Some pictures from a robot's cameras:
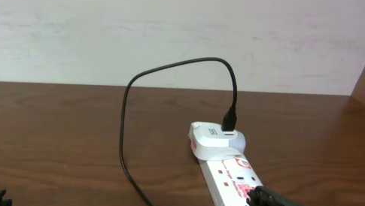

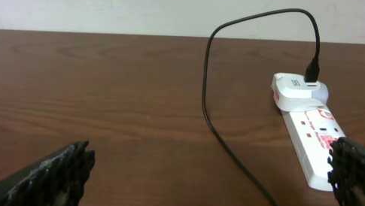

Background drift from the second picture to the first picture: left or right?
left
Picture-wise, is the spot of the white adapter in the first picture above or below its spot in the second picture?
below
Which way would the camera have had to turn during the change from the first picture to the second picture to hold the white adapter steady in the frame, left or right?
right
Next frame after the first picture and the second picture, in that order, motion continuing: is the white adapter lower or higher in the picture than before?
higher
